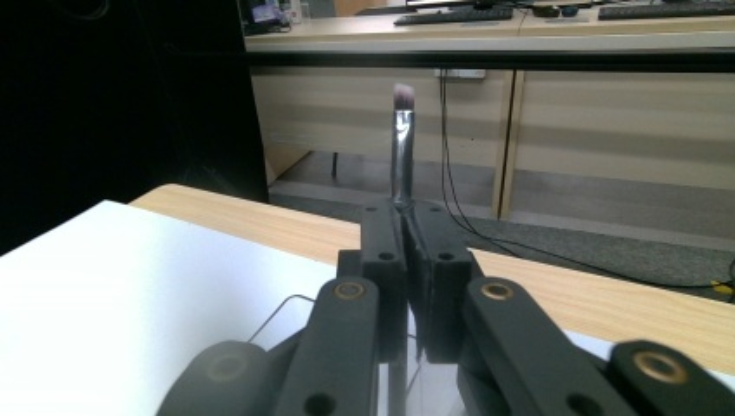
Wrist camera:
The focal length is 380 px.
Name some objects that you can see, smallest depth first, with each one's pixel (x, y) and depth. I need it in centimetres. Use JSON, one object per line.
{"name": "wooden desk", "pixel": [590, 304], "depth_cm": 35.4}
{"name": "wooden desk", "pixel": [581, 96], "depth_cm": 119.6}

